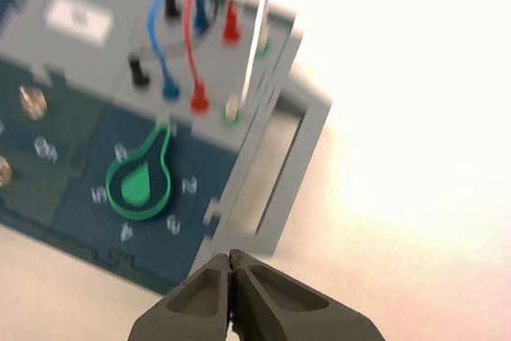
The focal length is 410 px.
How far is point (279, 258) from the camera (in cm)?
35.4
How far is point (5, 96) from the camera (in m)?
0.291
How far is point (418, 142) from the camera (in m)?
0.367
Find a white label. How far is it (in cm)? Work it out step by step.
Location: (82, 19)
Edges: (49, 6), (109, 30)
Size in pixels = √((109 - 49)² + (30 - 6)²) = 65 px
Actual size ≈ 5.0 cm
Depth = focal length · actual size / size in pixels = 410 · 5.0 / 65 = 31.5 cm
